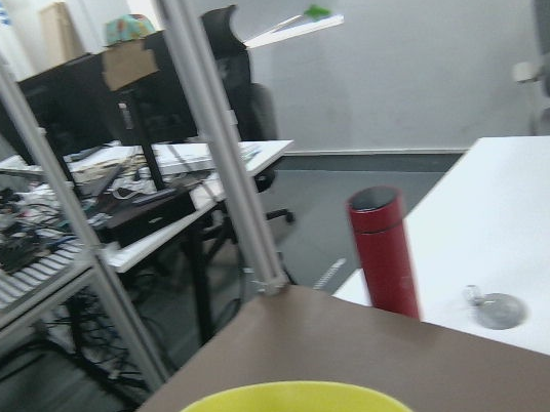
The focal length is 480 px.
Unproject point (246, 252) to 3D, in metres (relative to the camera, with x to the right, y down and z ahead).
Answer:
(-0.042, 0.069, 0.702)

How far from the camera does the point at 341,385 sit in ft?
0.523

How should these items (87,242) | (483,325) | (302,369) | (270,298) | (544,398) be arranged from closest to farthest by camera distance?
(544,398) < (302,369) < (483,325) < (270,298) < (87,242)

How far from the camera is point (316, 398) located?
0.521ft

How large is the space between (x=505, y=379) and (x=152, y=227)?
37.64 inches

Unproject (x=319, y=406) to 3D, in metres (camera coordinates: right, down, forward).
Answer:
(0.015, 0.067, 0.159)

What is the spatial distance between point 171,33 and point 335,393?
21.02 inches

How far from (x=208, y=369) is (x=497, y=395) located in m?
0.320

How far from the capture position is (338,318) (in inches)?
24.19

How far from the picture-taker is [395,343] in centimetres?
55.0

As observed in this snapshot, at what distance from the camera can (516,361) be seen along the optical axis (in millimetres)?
486

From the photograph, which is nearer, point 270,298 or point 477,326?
point 477,326

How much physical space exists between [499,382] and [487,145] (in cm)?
70.8

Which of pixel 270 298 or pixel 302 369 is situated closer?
pixel 302 369

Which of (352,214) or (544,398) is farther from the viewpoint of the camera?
(352,214)

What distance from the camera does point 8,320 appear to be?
39.01 inches

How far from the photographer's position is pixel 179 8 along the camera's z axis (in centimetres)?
57.5

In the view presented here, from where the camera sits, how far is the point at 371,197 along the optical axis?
0.549m

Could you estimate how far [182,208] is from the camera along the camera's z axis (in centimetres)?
128.3

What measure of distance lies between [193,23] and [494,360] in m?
0.515

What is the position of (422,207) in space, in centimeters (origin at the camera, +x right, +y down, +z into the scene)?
(27.6, 0.3, 90.7)

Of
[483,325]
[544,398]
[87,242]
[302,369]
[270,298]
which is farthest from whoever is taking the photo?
[87,242]

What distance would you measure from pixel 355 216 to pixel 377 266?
2.84 inches
